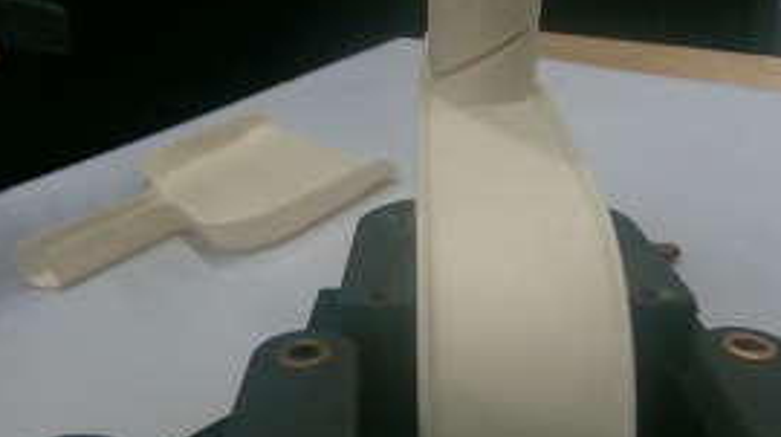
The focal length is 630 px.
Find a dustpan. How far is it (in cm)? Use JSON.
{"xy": [247, 183], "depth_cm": 38.6}
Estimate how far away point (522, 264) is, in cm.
7.6
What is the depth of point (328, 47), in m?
0.796
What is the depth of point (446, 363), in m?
0.070
